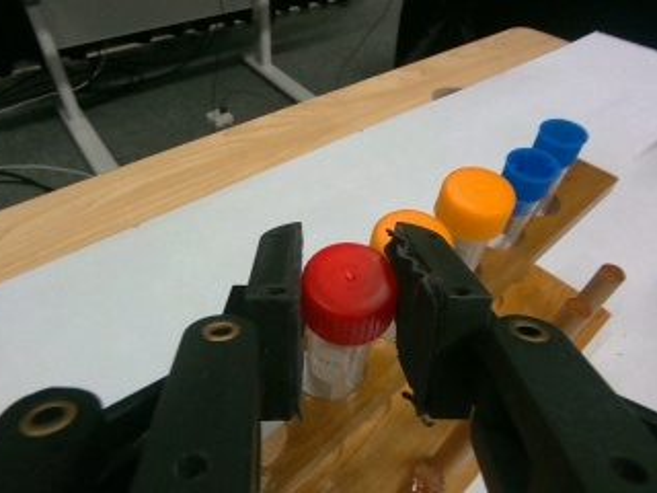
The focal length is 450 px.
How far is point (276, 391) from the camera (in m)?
0.079
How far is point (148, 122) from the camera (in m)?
1.535
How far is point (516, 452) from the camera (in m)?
0.066
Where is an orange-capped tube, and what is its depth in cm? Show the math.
Pixel: (477, 194)
Edges: (440, 189), (500, 232)
Size in the image = sqrt((500 - 440)^2 + (232 - 189)^2) = 74 px
True size: about 2.1 cm
Depth = focal length * true size / size in the image = 450 * 2.1 / 74 = 12.8 cm
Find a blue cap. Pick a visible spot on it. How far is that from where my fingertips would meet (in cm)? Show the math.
Where the fingertips would meet: at (343, 276), depth: about 11.4 cm
Blue cap: at (530, 171), depth: about 14.7 cm
Forward = object depth - fingertip depth = 14.7 - 11.4 = 3.3 cm
Right of the fingertips: about 6.5 cm
Down from the fingertips: about -3.3 cm
Straight-line distance = sqrt(forward^2 + right^2 + down^2) = sqrt(3.3^2 + 6.5^2 + (-3.3)^2) = 8.0 cm
